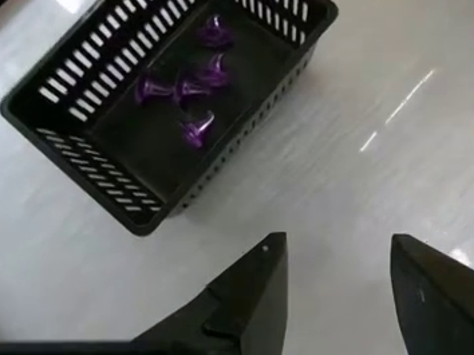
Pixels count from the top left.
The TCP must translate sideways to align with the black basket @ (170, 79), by 9 centimeters to the left.
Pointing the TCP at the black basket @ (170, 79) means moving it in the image up.
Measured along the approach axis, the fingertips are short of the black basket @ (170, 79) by 19 centimeters.
